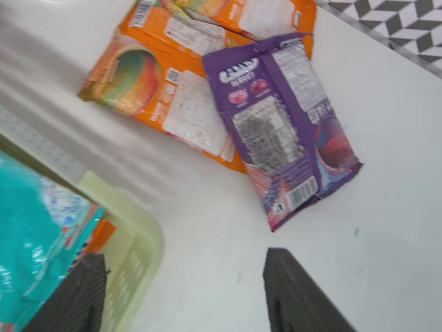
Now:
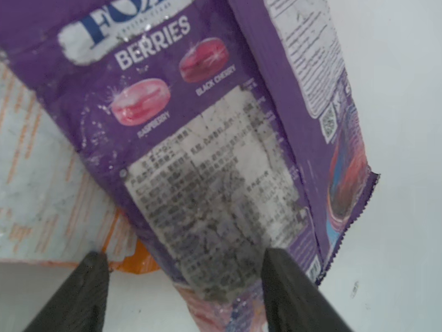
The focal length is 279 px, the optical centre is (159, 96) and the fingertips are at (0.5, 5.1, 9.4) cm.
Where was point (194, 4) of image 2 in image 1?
[255, 68]
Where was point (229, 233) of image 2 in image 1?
[268, 145]
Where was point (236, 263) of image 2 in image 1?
[272, 158]
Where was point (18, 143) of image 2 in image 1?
[203, 104]
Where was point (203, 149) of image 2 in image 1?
[259, 113]
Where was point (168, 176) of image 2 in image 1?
[246, 120]
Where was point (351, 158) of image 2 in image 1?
[332, 138]
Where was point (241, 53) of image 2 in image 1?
[272, 85]
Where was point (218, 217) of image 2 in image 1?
[264, 138]
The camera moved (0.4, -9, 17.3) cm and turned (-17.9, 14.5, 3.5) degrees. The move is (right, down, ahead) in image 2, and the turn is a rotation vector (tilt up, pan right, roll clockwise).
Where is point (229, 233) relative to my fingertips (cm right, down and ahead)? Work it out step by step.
Match in image 1: (268, 145)
Lens distortion: small
Without the rotation = (268, 145) rotated by (17.9, -14.5, -3.5) degrees = (192, 52)
Parallax in y = 52 − 233 = -181 px
Pixels from centre = 52 − 96 = -44 px
Depth = (focal length × move down − pixels from centre × move ahead) / parallax = (279 × (-9) − (-44) × 17.3) / (-181) = (-2511 − (-761.2)) / (-181) = -1749.8 / (-181) = 9.7 cm
Right of the camera ≈ 2.4 cm
Down from the camera ≈ 4.4 cm
Offset = (right, down, depth) − fingertips = (2.4, 4.4, 9.7) − (0.5, 5.1, 9.4) = (1.9, -0.7, 0.3) cm
Is that point where the fingertips would close? maybe
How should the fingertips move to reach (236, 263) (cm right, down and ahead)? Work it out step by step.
Match in image 1: (272, 158)
Lens distortion: small
Without the rotation = (272, 158) rotated by (17.9, -14.5, -3.5) degrees = (195, 64)
Parallax in y = 64 − 263 = -199 px
Pixels from centre = 64 − 96 = -32 px
Depth = (focal length × move down − pixels from centre × move ahead) / parallax = (279 × (-9) − (-32) × 17.3) / (-199) = (-2511 − (-553.6)) / (-199) = -1957.4 / (-199) = 9.8 cm
Right of the camera ≈ 2.7 cm
Down from the camera ≈ 5.5 cm
Offset = (right, down, depth) − fingertips = (2.7, 5.5, 9.8) − (0.5, 5.1, 9.4) = (2.2, 0.4, 0.4) cm
Is that point where the fingertips would close? maybe
